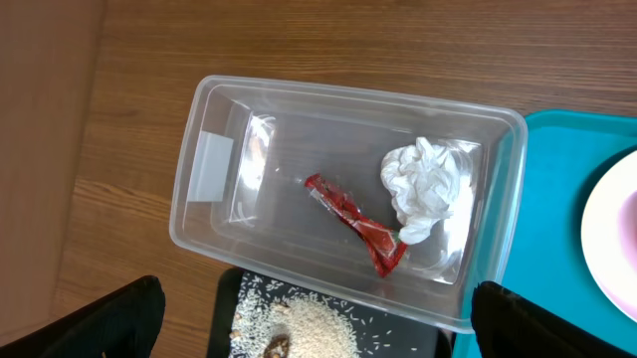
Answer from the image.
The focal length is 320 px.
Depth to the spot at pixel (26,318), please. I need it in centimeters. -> Approximately 51.6 cm.
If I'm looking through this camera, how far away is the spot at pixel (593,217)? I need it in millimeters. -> About 304 mm.
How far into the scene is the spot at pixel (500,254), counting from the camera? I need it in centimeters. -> The depth is 25.2 cm.
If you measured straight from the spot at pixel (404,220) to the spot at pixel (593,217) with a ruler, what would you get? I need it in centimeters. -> Close to 17.6 cm.
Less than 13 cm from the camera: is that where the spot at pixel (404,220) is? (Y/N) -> N
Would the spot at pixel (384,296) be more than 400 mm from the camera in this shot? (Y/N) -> N
